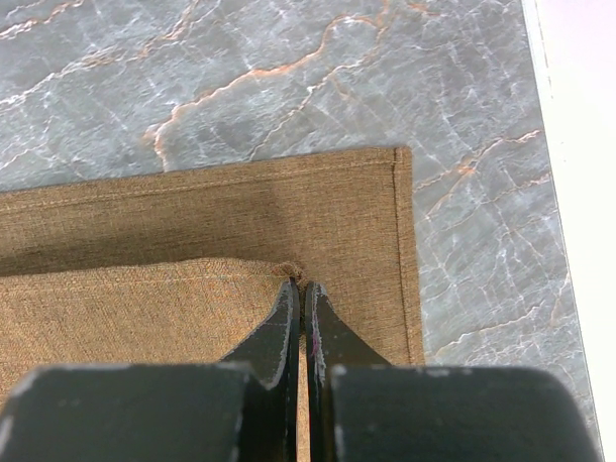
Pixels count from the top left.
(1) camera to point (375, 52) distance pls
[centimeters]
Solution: 21.0 centimetres
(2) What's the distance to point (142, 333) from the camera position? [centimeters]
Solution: 19.8 centimetres
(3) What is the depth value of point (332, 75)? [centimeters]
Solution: 20.7 centimetres
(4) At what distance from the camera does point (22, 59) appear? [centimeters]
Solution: 18.3 centimetres
